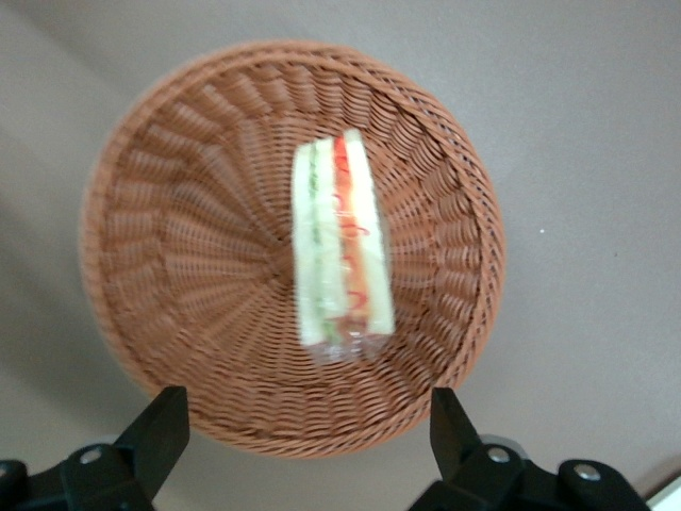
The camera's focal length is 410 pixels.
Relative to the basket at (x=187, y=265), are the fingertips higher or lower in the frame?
lower

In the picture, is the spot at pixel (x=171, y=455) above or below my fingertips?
below

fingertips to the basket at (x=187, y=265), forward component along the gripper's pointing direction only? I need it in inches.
about 6.7 in

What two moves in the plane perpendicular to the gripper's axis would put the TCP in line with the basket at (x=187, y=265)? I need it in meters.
0.110 m to the left; 0.021 m up

